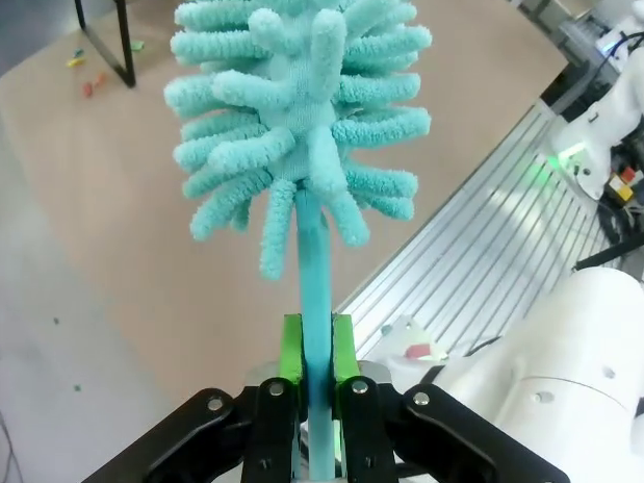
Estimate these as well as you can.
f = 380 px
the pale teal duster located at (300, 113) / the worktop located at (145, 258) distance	35 cm
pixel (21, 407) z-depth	93 cm
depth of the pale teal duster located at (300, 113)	9 cm
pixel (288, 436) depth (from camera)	8 cm
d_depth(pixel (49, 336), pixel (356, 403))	94 cm
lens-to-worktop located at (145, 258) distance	38 cm
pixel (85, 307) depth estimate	111 cm
